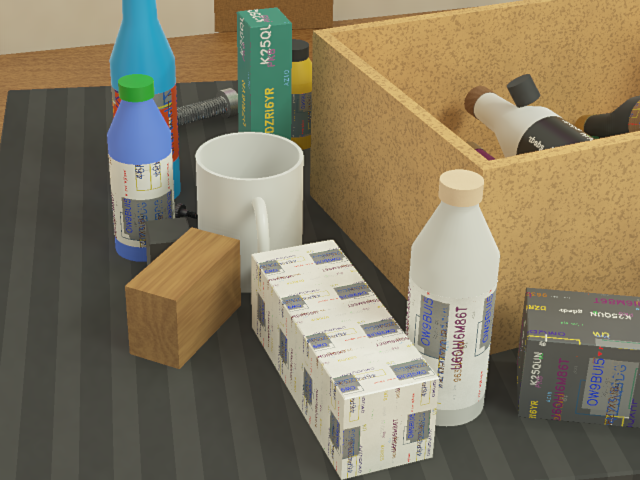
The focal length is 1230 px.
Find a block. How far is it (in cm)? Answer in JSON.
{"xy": [183, 297], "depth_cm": 93.2}
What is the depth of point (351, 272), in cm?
94.8
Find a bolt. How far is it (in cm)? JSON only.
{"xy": [210, 107], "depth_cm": 132.9}
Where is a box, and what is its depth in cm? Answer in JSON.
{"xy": [343, 359], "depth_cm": 85.0}
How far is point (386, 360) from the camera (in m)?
0.850
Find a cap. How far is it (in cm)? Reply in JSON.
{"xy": [523, 90], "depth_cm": 109.9}
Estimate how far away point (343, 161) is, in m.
1.113
